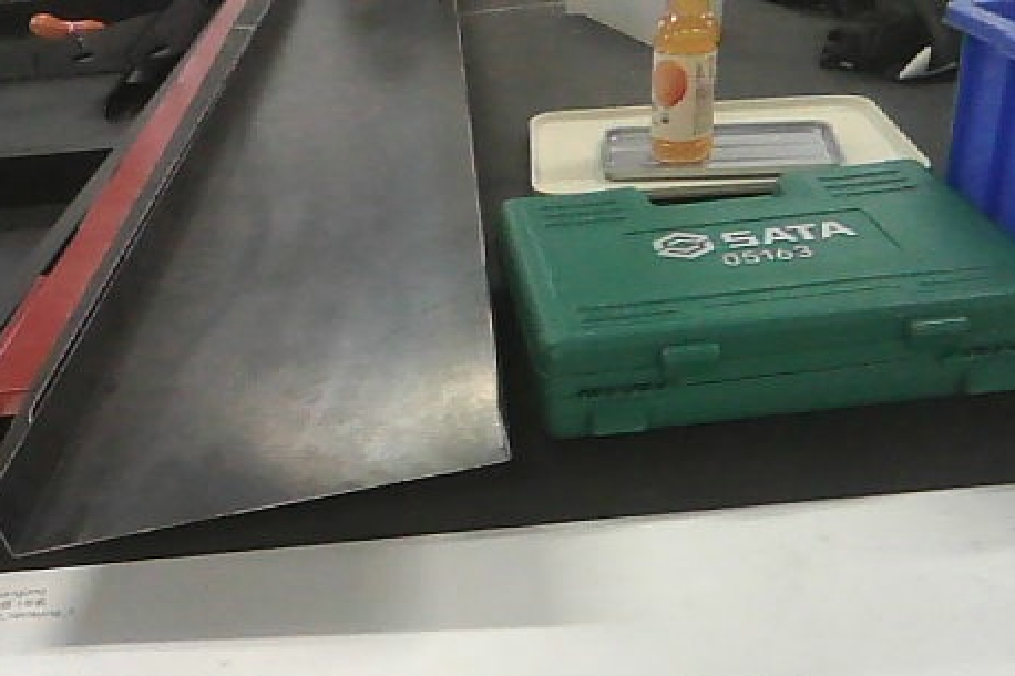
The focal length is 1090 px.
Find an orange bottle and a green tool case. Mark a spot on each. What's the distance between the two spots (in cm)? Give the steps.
Orange bottle: at (685, 38), depth ≈ 103.8 cm
Green tool case: at (858, 287), depth ≈ 70.1 cm
Gap in the image plane ≈ 29.8 cm
Depth gap = 103.8 - 70.1 = 33.7 cm
Total distance = √(gap in the image plane² + depth gap²) = √(29.8² + 33.7²) = 45.0 cm
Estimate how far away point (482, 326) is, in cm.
75.9
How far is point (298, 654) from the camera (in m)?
0.620
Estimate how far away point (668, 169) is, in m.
1.100
